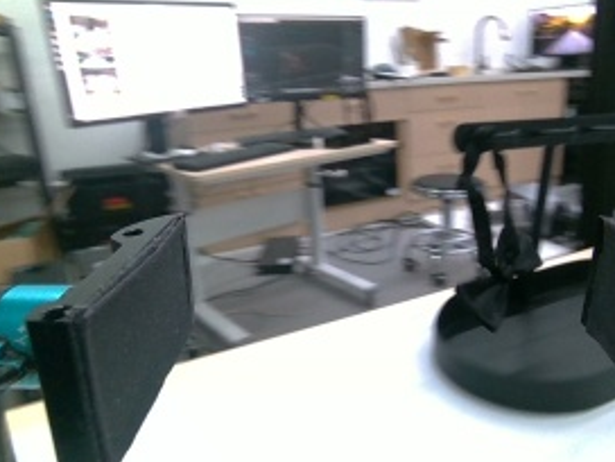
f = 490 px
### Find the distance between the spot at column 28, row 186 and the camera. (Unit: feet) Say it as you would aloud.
nine feet

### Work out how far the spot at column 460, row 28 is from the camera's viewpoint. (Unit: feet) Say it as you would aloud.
twelve feet

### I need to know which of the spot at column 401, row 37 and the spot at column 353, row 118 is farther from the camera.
the spot at column 401, row 37

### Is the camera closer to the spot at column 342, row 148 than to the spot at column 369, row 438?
no

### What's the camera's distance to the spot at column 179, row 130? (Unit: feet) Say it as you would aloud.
eight feet

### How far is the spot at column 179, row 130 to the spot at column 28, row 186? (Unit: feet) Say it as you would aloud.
three feet

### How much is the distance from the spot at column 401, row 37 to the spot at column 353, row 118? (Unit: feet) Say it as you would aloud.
three feet

